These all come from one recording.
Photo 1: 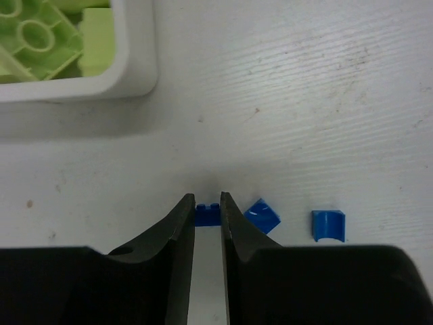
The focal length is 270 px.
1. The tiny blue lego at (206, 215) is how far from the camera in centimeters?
15.3 centimetres
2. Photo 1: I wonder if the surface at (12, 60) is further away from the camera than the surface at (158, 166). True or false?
false
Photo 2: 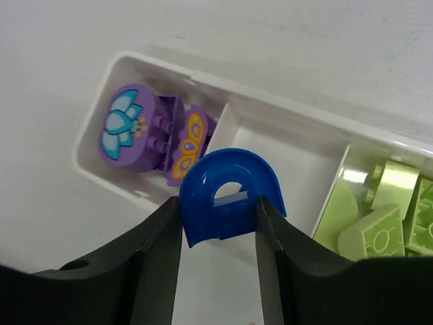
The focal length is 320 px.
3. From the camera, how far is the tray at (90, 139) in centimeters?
24.5 centimetres
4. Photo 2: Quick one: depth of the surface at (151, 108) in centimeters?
22.8 centimetres
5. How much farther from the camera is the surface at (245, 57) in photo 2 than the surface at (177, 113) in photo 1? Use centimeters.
11.3 centimetres
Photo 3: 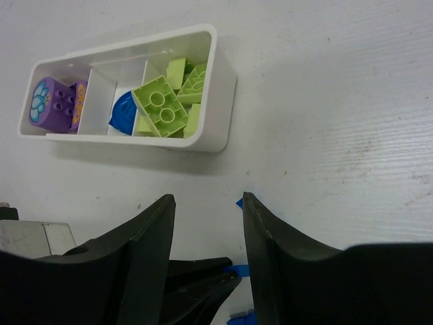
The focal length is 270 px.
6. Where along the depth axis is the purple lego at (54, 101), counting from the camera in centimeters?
30.9 centimetres
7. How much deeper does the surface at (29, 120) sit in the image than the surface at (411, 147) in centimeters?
13.3 centimetres
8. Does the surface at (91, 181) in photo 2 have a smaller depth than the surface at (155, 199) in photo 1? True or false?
false
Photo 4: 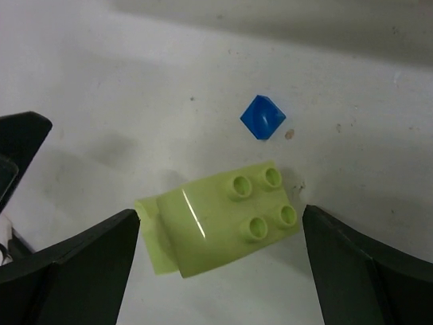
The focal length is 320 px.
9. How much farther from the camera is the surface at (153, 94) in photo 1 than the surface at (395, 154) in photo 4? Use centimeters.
3.4 centimetres
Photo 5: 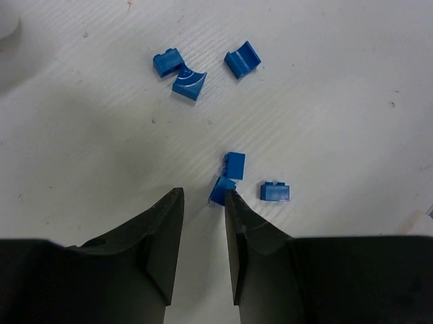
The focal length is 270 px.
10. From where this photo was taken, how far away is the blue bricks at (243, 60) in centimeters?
16.4 centimetres
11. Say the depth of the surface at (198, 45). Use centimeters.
16.5 centimetres
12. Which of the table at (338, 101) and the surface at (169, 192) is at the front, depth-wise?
the surface at (169, 192)
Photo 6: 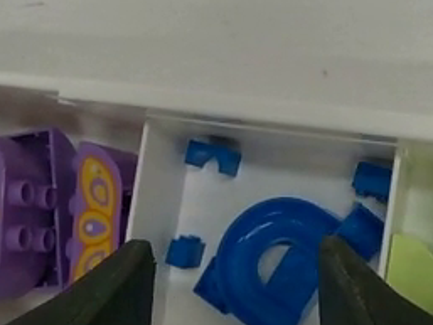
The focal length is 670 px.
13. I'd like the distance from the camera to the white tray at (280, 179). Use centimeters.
25.0 centimetres
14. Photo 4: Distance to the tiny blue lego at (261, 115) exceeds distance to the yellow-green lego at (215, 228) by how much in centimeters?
4.4 centimetres
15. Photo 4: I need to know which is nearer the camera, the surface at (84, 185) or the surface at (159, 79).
the surface at (159, 79)
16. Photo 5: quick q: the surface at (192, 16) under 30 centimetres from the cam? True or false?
true
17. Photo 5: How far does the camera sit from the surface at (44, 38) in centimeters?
14.8 centimetres
